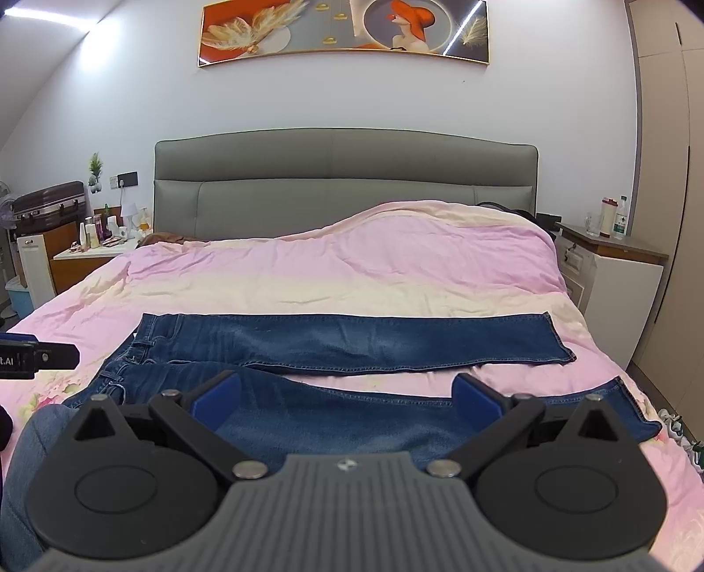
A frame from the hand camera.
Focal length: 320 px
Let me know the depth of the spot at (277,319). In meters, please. Its depth is about 0.758 m.
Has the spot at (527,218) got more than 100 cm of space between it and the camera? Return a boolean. true
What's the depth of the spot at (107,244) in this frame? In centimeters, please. About 147.5 cm from the camera.
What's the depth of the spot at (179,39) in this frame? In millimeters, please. It's roughly 1275 mm from the lens.
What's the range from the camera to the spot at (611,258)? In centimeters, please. 111.5 cm or so.
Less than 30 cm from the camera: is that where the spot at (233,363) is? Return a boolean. false
